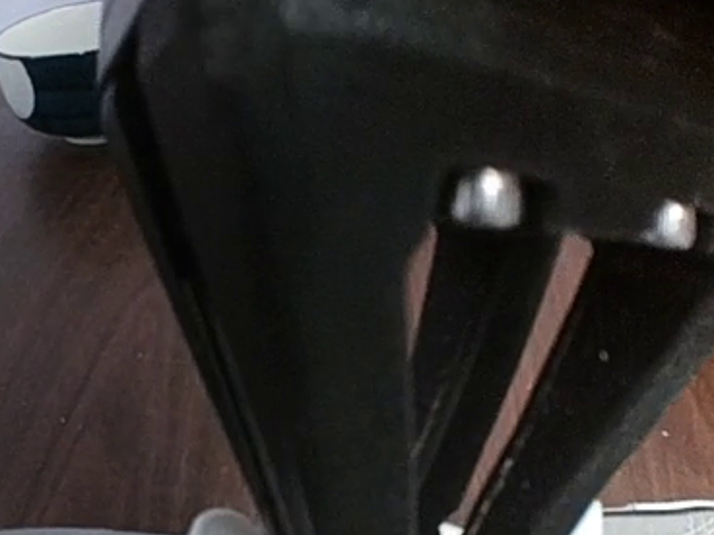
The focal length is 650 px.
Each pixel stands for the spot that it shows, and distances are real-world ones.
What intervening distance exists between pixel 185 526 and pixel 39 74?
231mm

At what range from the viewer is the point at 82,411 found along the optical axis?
18.9cm

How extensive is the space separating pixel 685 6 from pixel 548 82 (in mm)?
16

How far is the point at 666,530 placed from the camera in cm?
12.5

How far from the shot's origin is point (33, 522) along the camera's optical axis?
0.155m

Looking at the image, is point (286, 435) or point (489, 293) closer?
point (286, 435)

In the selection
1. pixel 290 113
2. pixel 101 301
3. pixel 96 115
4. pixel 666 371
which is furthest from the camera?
pixel 96 115

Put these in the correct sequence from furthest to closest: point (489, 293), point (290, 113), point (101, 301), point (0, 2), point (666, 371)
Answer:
point (0, 2), point (101, 301), point (489, 293), point (666, 371), point (290, 113)

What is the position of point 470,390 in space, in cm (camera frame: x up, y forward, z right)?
(-1.7, 8.8, 1.6)

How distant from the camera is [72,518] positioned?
0.159 metres

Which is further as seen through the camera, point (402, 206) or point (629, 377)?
point (629, 377)

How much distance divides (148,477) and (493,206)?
16.1cm

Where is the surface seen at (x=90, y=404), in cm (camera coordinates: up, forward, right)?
(-4.2, 19.2, -8.5)

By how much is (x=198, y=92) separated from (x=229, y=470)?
16.0 cm

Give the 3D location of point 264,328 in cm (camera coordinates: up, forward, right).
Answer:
(-0.4, 4.2, -0.6)

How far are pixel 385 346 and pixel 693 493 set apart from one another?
0.620 feet

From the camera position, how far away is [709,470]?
0.192 meters

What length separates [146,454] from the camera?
7.07 inches

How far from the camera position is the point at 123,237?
26.6 cm

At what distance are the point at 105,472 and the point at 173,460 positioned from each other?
21 mm

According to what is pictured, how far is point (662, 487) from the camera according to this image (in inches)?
7.30

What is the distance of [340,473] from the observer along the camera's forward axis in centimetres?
4.8

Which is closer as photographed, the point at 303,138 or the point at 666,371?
the point at 303,138
